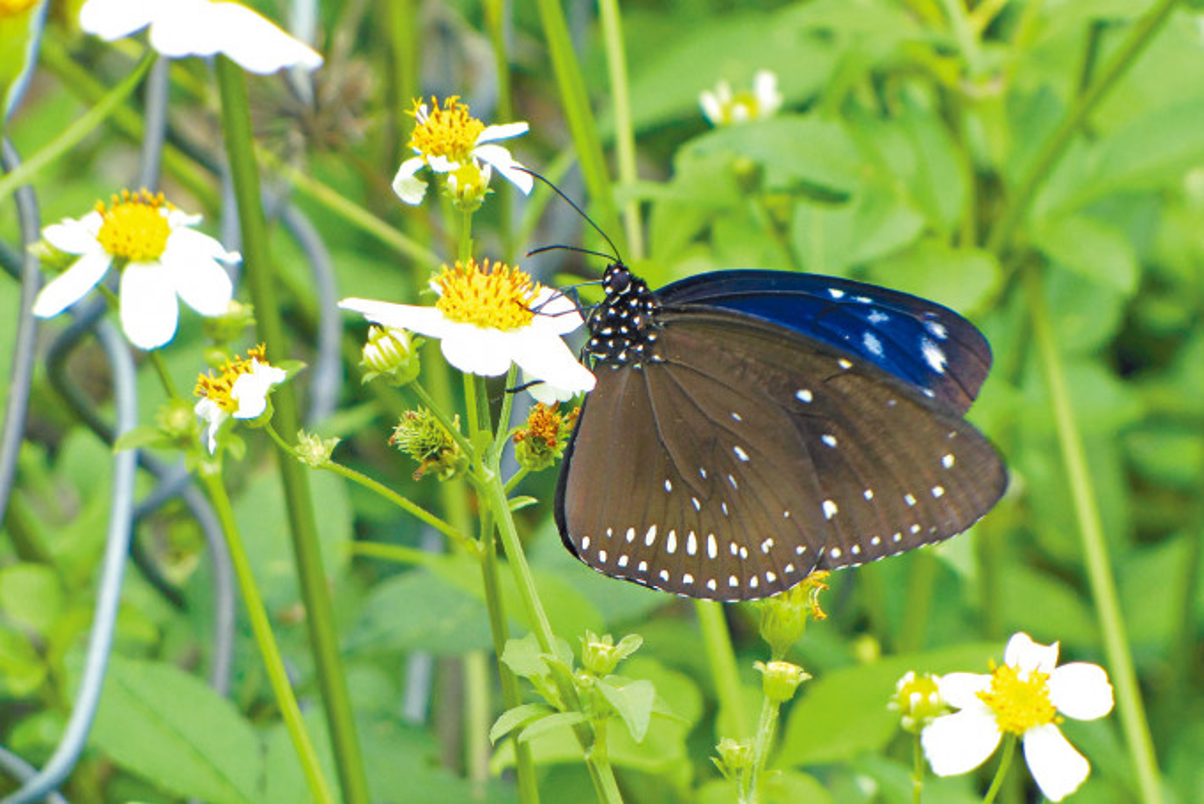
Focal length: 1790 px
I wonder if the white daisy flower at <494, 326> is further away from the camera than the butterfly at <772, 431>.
No
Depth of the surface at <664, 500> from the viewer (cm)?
Estimated at 24.6 cm.
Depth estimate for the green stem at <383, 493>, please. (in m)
About 0.196 m from the camera.
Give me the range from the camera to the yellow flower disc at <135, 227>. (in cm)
It's about 20.3 cm away.
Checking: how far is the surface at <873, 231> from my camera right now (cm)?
About 29.2 cm from the camera.
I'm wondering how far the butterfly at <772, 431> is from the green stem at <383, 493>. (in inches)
It comes to 3.3 in.
